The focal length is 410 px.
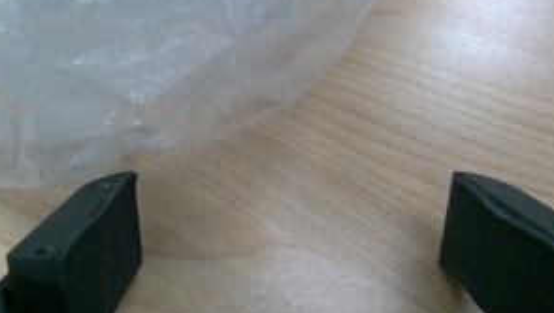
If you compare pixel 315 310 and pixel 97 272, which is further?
pixel 315 310

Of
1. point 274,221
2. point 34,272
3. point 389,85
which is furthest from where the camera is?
point 389,85

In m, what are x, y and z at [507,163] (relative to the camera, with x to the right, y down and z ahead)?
(0.065, 0.002, 0.118)

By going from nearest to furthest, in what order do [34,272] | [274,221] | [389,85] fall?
1. [34,272]
2. [274,221]
3. [389,85]

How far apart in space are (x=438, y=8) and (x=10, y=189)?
0.151 m

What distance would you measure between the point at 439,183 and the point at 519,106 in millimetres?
40

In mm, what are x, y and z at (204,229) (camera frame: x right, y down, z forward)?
(-19, 19, 105)

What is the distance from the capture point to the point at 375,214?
0.357 ft

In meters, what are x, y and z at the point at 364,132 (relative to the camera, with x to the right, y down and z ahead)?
(0.026, -0.007, 0.122)

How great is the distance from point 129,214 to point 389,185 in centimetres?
6.8

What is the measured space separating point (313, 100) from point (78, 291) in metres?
0.087

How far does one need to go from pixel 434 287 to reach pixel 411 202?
2.2 centimetres

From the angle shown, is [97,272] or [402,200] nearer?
[97,272]

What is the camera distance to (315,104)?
0.127 meters

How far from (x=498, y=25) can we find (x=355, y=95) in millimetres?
62

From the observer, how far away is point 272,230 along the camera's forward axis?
0.346ft

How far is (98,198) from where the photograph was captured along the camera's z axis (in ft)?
0.248

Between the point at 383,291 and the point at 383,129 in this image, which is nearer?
the point at 383,291

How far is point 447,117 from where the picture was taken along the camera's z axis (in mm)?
126

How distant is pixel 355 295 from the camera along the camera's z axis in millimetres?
98

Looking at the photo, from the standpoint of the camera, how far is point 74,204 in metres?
0.074

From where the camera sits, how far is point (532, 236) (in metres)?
0.065

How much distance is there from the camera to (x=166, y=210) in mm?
107
